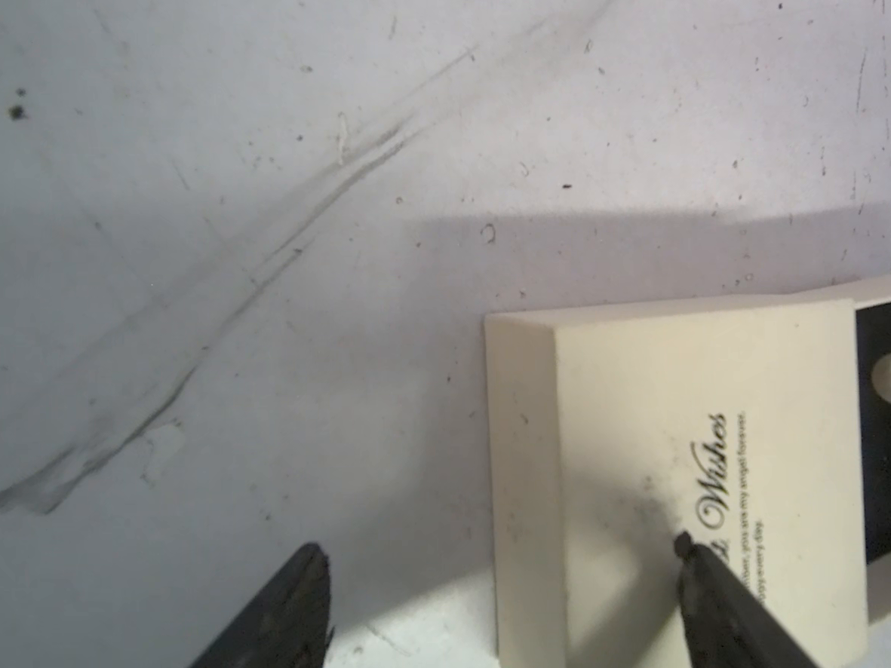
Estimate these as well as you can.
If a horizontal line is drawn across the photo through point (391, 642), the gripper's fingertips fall above it.
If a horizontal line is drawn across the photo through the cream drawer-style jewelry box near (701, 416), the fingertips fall below it.
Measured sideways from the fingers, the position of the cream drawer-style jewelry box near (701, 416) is 0.04 meters right.
